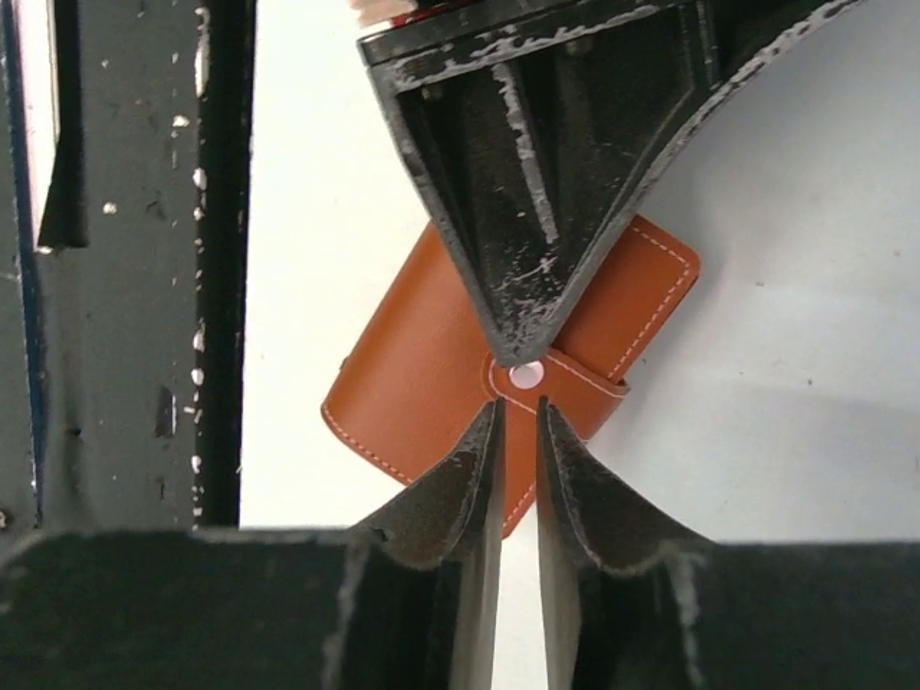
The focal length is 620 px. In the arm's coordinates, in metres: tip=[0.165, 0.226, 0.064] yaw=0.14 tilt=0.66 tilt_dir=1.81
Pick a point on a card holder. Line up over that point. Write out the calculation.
Card holder: at (420, 374)
Going straight down, the gripper lands at: (532, 358)
Offset right in the picture ≈ -0.031 m
Offset up in the picture ≈ 0.001 m
Picture right, in the arm's axes = (cos(yaw), sin(yaw)) = (cos(0.14), sin(0.14)) = (0.990, 0.140)
Picture up, in the arm's axes = (-sin(yaw), cos(yaw)) = (-0.140, 0.990)
Move = offset right × picture right + offset up × picture up = -0.031 × (0.990, 0.140) + 0.001 × (-0.140, 0.990) = (-0.031, -0.003) m
Target = tip + move = (0.165, 0.226) + (-0.031, -0.003) = (0.134, 0.223) m
Length of the move = √((-0.031)² + (-0.003)²) = 0.031 m
Lined up to begin with (within 0.02 m)? 0.031 ≥ 0.02, so no
